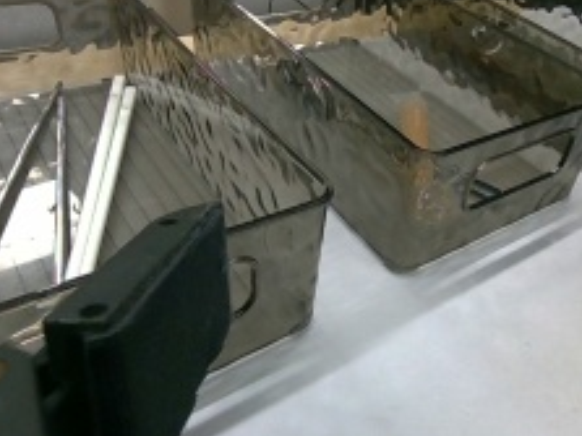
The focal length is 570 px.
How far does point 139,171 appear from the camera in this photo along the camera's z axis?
0.343 m

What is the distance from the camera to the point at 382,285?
0.927 feet

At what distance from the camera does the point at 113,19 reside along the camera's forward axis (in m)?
0.391

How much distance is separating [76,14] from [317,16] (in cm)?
18.6

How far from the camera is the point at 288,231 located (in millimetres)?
211

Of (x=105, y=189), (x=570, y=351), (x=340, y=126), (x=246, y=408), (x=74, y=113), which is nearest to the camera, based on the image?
(x=246, y=408)

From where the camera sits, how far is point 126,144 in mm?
361

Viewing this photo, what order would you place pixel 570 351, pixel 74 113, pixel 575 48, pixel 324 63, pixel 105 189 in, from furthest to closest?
pixel 324 63 > pixel 74 113 > pixel 575 48 > pixel 105 189 > pixel 570 351

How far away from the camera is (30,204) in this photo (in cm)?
31.8

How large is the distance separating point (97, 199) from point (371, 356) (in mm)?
159

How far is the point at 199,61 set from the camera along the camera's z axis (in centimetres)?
29.3

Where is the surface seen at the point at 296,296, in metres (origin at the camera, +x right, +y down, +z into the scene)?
(0.003, 0.032, 0.241)

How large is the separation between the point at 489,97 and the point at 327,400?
253 mm

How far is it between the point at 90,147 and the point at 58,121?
3.4 centimetres

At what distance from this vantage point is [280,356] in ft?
0.823

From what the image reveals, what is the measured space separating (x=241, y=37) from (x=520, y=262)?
217mm

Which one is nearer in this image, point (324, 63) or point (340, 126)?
point (340, 126)

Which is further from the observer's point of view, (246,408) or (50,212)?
(50,212)

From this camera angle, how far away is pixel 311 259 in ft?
0.760

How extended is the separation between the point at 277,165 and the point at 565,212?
19.6 cm

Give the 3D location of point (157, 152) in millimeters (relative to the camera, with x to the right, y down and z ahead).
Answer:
(-77, -39, 357)

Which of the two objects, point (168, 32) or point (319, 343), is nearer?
point (319, 343)

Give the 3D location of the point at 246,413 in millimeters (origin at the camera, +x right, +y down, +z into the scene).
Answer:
(-16, 76, 230)
